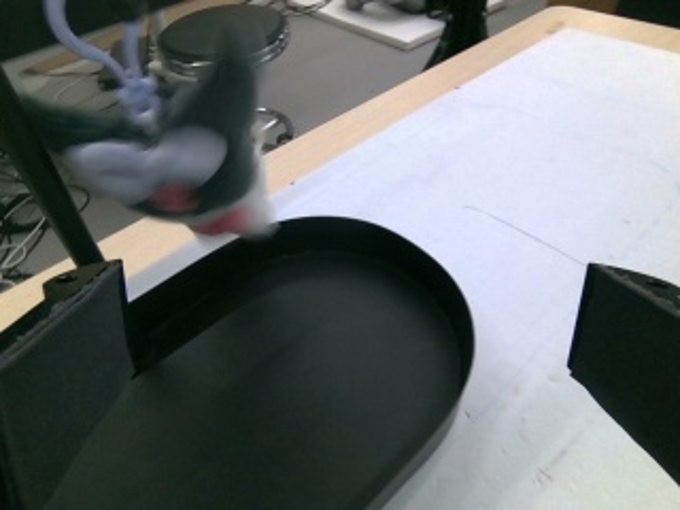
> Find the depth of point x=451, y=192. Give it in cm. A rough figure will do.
34
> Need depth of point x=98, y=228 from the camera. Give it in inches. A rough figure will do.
50
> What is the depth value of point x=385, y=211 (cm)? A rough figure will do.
33
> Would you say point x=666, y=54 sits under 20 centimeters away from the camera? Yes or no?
No
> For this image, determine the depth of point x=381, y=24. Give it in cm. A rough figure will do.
212
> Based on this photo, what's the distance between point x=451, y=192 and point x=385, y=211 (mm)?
52
